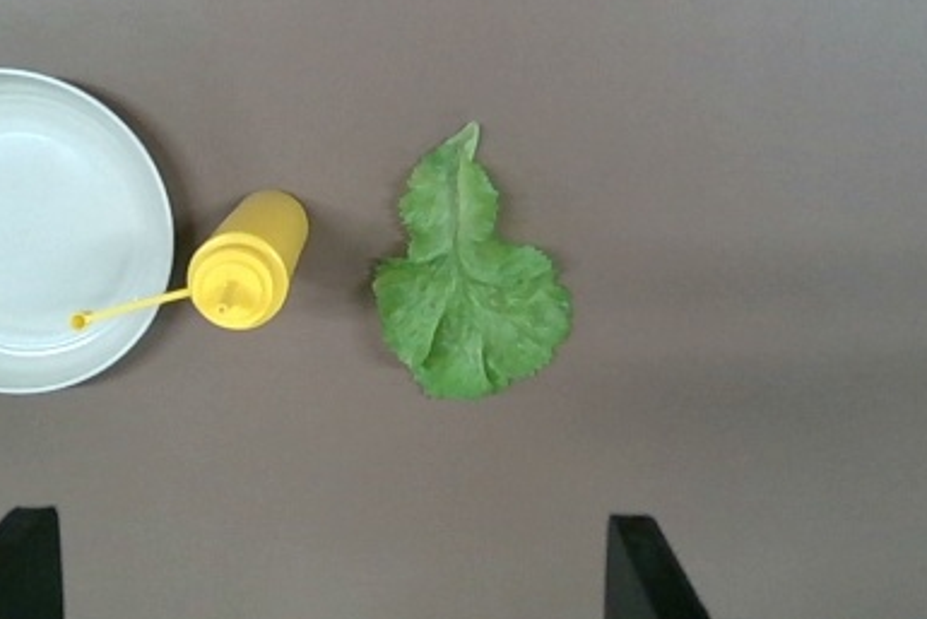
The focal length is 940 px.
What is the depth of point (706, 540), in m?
0.617
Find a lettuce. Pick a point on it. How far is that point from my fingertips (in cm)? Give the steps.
Where the fingertips would meet: at (342, 536), depth ~ 16.4 cm
Lettuce: at (470, 275), depth ~ 56.7 cm
Ahead = object depth - fingertip depth = 56.7 - 16.4 = 40.3 cm
Right of the fingertips ~ 5.2 cm
Down from the fingertips ~ -1.2 cm
Total distance = sqrt(ahead**2 + right**2 + down**2) = sqrt(40.3**2 + 5.2**2 + (-1.2)**2) = 40.7 cm
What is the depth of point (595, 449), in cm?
60.7
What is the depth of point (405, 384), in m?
0.599
